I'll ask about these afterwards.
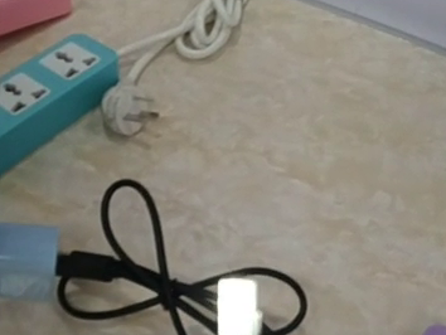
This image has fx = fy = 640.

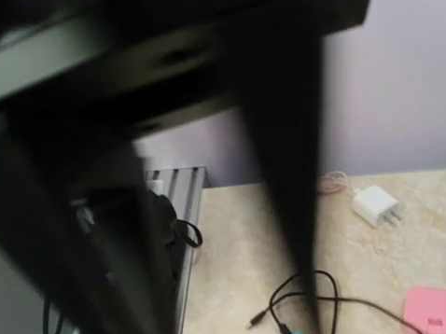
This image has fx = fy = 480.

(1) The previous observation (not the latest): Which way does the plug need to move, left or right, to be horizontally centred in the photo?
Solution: right
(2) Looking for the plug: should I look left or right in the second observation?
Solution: right
